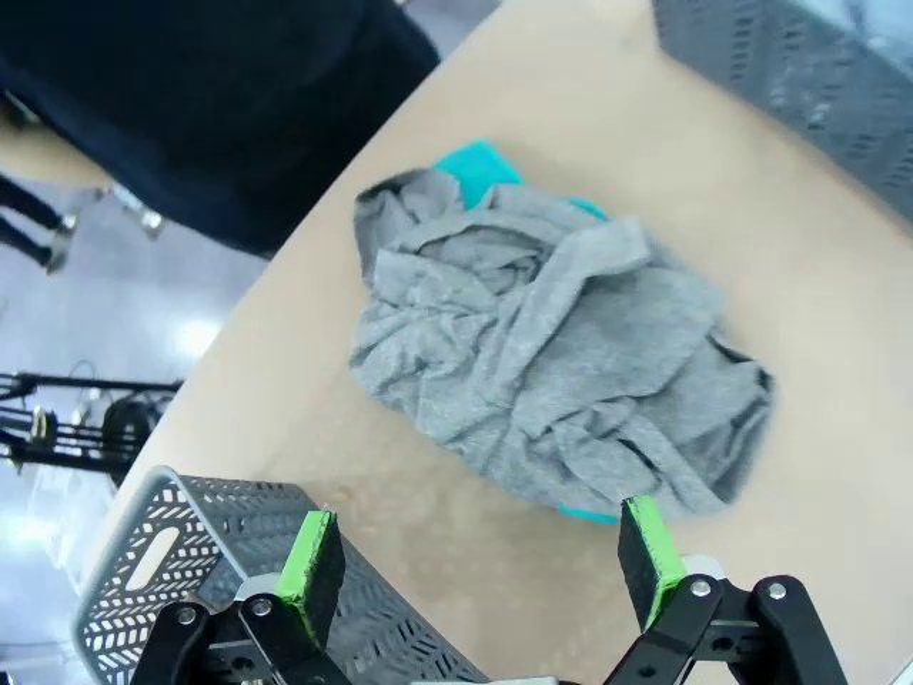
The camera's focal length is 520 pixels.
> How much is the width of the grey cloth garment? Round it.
17 cm.
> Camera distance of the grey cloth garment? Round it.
25 cm.
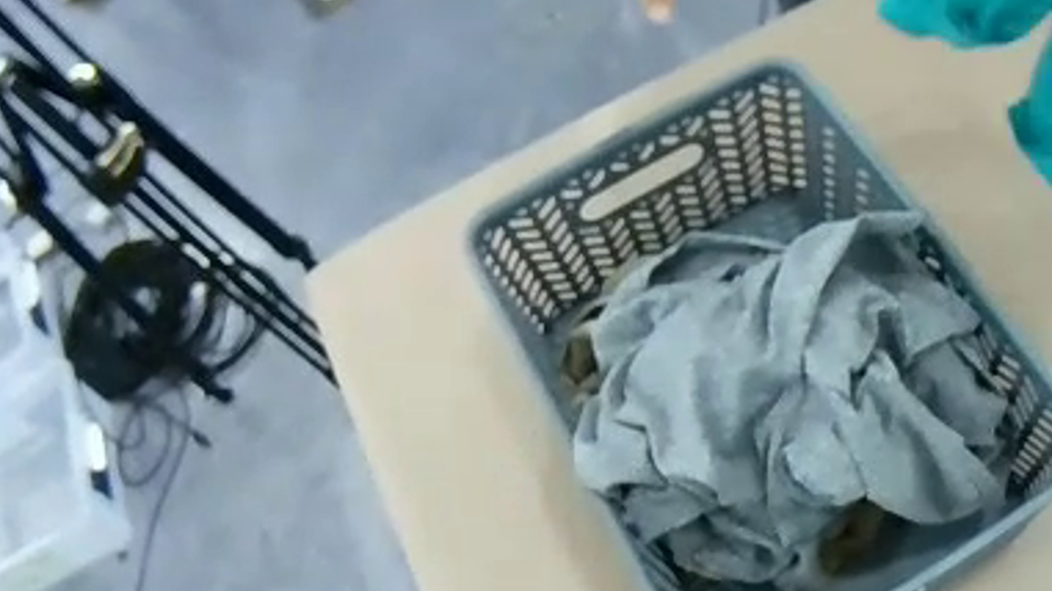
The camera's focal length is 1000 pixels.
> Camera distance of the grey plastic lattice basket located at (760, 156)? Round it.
63 cm.
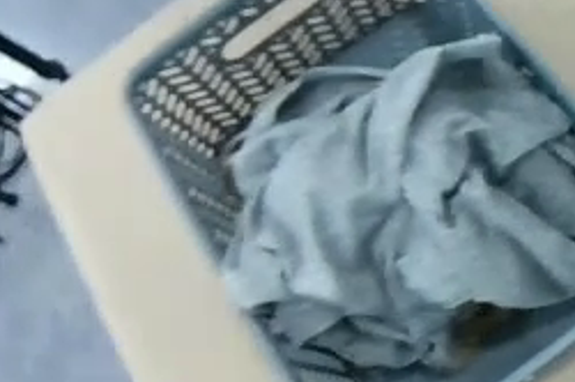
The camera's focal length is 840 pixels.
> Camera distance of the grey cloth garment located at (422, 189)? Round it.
41 cm.
